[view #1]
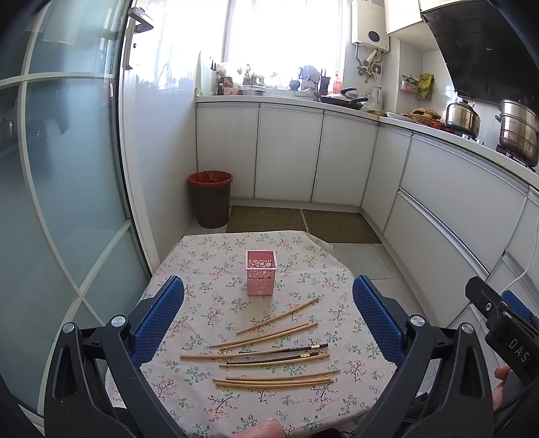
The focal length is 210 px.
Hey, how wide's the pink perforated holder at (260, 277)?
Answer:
Roughly 0.070 m
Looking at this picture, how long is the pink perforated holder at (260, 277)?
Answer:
Roughly 0.122 m
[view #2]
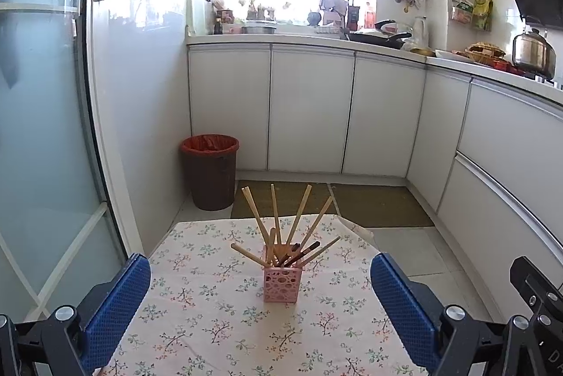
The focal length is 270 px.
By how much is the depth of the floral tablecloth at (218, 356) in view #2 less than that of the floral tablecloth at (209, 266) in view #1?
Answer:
0.216 m
